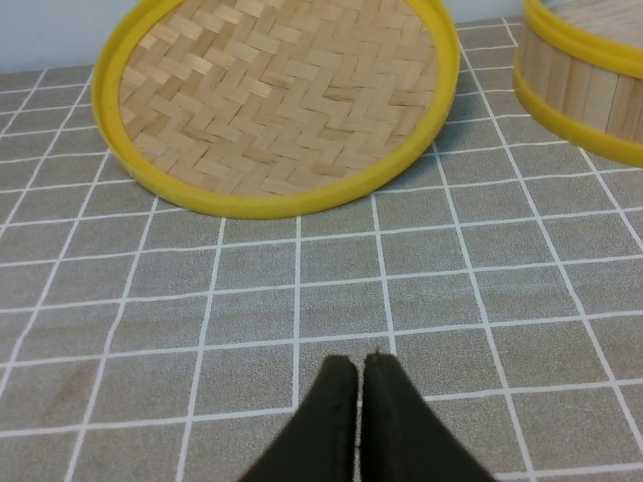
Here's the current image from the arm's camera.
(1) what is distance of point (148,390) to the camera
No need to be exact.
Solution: 286 mm
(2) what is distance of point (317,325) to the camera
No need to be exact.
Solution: 306 mm
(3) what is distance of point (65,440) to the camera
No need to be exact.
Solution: 269 mm
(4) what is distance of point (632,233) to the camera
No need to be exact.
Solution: 336 mm
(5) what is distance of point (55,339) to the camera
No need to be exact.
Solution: 315 mm
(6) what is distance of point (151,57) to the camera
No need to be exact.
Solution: 442 mm
